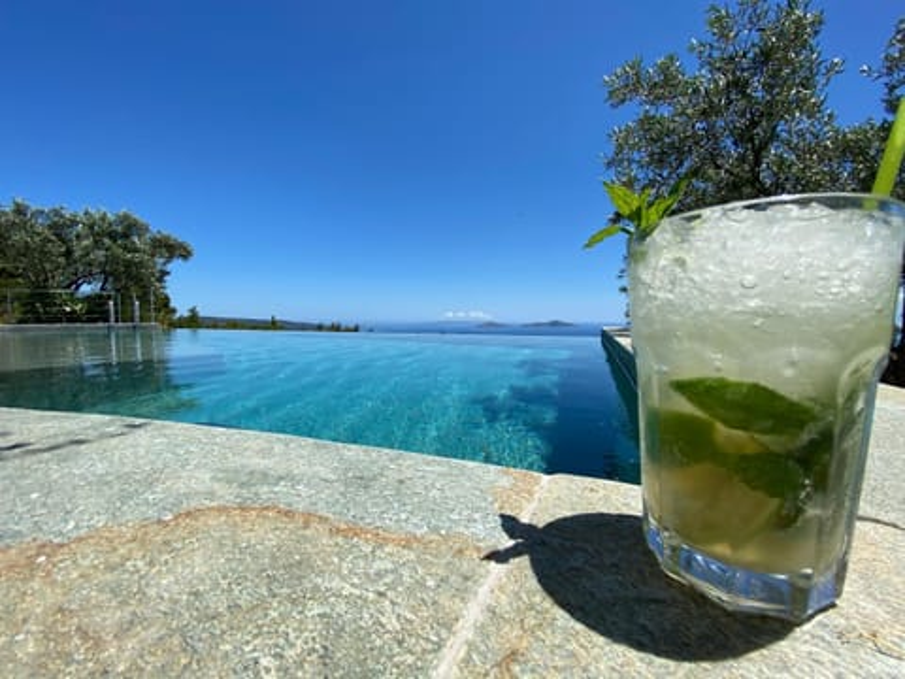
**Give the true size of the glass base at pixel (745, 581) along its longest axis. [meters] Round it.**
around 0.06 m

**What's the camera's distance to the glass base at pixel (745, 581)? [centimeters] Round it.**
Roughly 14 cm from the viewpoint.

